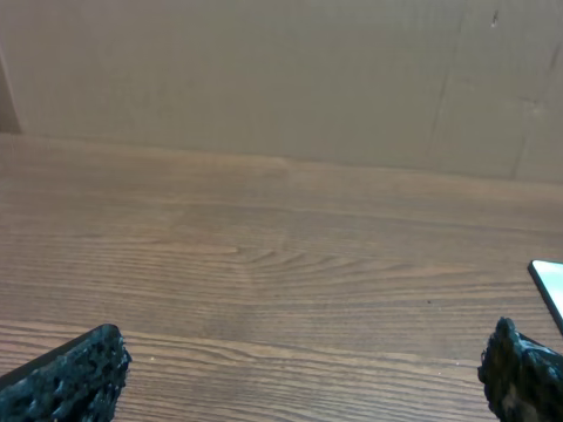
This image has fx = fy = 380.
dist the point at (x=489, y=210) to the point at (x=108, y=77)?
A) 0.601m B) 0.176m C) 0.265m D) 0.399m
A)
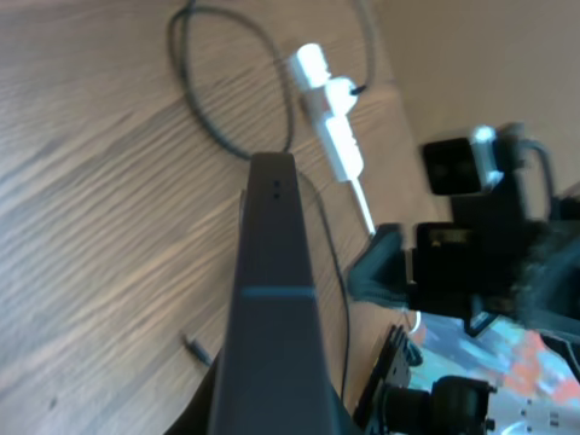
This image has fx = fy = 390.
dist the point at (x=152, y=167) to the point at (x=395, y=313)?
A) 0.532m B) 0.318m
A)
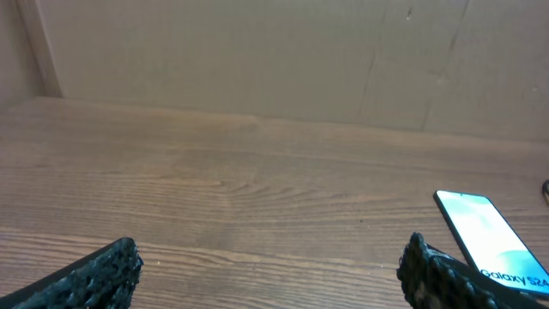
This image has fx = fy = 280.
dist the point at (x=232, y=275) to the point at (x=338, y=212)?
A) 0.083m B) 0.162m
B)
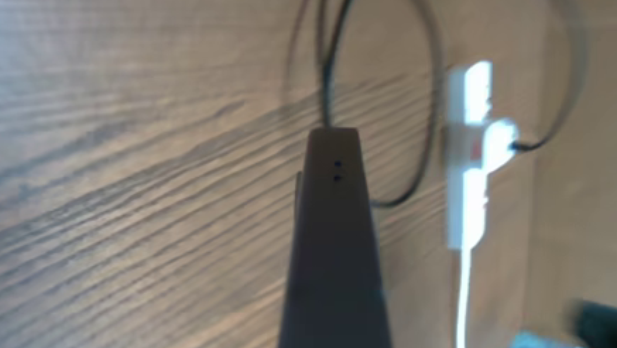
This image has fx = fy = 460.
dist the point at (x=109, y=207) to the point at (x=370, y=37)?
A) 0.236m B) 0.486m C) 0.115m
A)
